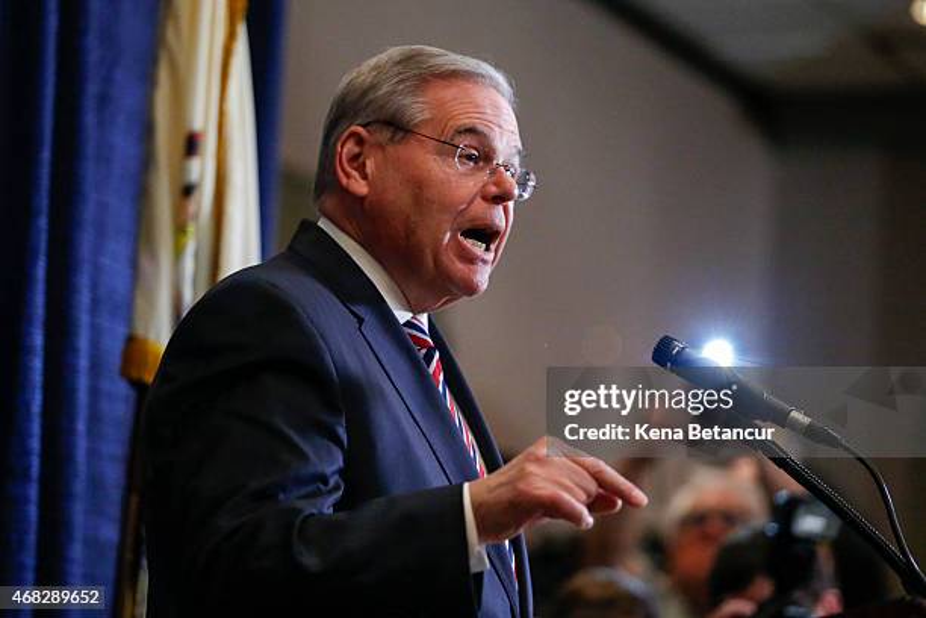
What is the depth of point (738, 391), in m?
2.487
